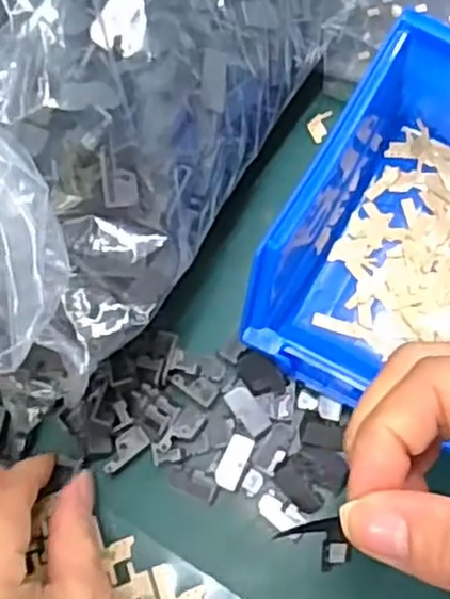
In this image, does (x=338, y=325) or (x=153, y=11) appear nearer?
(x=153, y=11)

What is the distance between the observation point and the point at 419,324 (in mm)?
313

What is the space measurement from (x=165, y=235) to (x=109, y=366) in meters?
0.079

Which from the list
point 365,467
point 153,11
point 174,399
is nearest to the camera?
point 365,467

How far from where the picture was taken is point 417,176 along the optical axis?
0.334m

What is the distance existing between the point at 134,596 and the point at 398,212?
191 mm

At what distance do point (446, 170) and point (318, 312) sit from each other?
9.0cm

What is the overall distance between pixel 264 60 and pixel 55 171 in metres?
0.093

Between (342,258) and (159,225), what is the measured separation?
0.100m

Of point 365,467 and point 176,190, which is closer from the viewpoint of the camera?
point 365,467

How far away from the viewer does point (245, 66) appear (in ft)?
0.910

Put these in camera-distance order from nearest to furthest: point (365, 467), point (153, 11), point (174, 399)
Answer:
point (365, 467) → point (153, 11) → point (174, 399)

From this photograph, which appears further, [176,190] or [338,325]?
[338,325]

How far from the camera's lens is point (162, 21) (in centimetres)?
25.6

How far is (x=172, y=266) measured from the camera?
265 mm

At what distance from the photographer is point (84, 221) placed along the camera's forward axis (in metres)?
0.258

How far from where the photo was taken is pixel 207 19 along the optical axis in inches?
10.50

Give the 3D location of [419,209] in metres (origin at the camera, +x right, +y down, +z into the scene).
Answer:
(0.087, -0.040, 0.329)

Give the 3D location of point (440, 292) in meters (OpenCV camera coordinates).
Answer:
(0.093, -0.003, 0.316)

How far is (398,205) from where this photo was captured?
0.331 m

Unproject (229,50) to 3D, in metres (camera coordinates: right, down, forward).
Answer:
(0.002, -0.090, 0.272)

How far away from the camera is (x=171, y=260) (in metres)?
0.264
